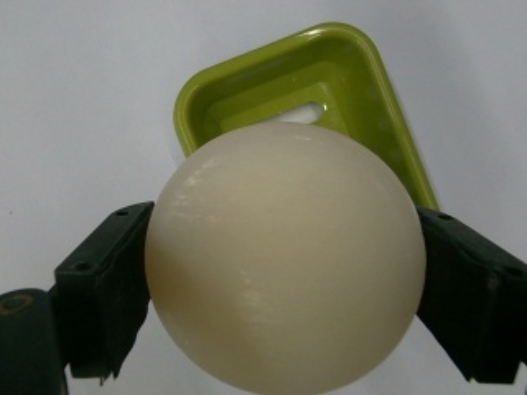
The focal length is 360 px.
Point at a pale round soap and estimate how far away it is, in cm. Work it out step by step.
Location: (287, 259)
Edge pixels: (147, 259), (424, 259)
Size in the image = 424 - 147 = 277 px
Real size: about 6.3 cm
Distance = focal length * real size / size in the image = 360 * 6.3 / 277 = 8.2 cm
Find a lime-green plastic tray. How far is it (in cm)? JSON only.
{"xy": [318, 68], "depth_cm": 17.2}
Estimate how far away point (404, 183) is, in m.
0.161
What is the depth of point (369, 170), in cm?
7.8
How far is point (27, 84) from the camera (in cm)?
19.3
